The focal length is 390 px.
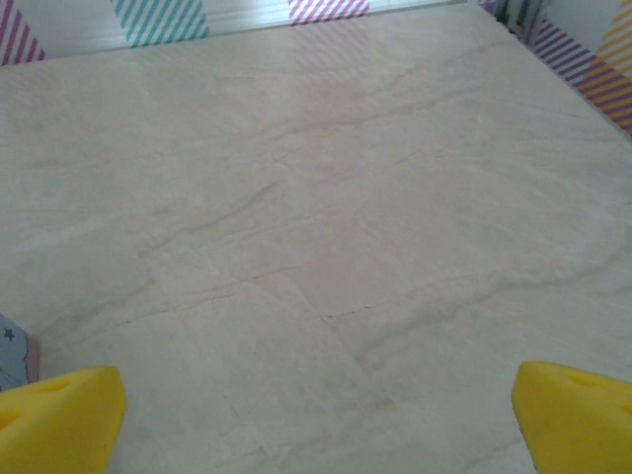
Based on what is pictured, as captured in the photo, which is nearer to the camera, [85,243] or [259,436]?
[259,436]

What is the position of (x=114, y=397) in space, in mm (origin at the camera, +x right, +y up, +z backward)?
(-46, -37, -90)

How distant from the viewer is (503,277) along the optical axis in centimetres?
19.9

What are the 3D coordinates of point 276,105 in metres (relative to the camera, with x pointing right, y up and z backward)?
(-0.029, 0.109, -0.316)

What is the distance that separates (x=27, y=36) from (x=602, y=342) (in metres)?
0.540

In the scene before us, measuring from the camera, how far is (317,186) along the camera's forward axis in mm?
252

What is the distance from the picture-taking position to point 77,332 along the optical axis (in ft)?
0.640

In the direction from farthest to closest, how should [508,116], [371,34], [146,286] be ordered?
1. [371,34]
2. [508,116]
3. [146,286]

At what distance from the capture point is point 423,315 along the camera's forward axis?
0.619 ft

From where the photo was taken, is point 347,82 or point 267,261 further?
point 347,82

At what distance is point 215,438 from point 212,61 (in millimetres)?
335

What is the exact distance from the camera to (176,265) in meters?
0.218

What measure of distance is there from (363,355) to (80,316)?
14.7 cm

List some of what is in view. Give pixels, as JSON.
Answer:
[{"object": "tin", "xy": [14, 357]}]

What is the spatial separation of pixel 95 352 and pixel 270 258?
0.098 meters

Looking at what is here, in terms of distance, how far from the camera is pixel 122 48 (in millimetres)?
406

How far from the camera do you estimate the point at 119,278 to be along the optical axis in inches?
8.46

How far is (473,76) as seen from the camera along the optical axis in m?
0.325
